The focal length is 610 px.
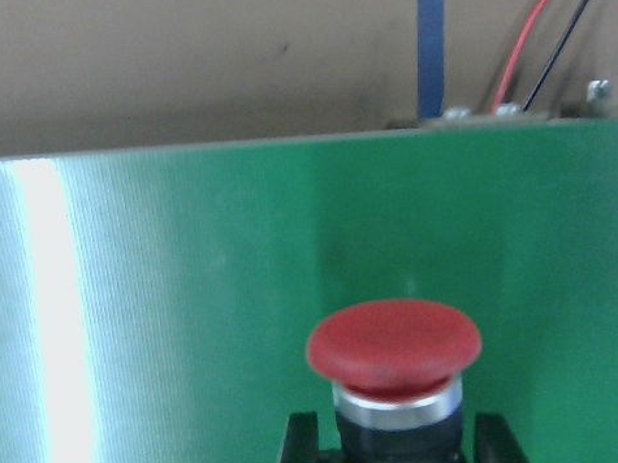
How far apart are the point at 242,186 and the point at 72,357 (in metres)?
0.07

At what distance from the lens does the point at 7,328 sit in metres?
0.18

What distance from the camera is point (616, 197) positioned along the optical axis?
167 millimetres

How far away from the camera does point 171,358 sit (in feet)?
0.58

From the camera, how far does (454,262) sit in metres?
0.17

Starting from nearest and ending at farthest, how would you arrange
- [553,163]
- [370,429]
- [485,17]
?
[370,429]
[553,163]
[485,17]

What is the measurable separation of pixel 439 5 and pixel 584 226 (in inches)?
4.09

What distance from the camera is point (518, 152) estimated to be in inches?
6.48

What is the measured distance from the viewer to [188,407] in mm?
181

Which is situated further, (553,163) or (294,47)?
(294,47)

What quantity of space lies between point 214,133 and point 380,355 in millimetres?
128

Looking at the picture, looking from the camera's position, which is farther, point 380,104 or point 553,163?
point 380,104

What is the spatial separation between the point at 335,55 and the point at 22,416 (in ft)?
0.52

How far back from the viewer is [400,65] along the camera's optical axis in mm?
228

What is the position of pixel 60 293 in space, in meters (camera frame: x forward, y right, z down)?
(0.175, -0.070, 0.017)

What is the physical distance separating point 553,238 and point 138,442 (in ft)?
0.45

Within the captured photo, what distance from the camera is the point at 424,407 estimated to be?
0.14 m

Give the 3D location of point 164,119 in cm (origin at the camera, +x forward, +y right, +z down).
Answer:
(23.4, -5.4, -4.3)

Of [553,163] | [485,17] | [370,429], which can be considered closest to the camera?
[370,429]

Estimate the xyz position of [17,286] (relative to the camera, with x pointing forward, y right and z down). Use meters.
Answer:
(0.175, -0.081, 0.015)

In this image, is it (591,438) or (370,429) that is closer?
(370,429)

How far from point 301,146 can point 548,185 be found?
0.07m

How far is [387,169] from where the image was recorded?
16.6cm
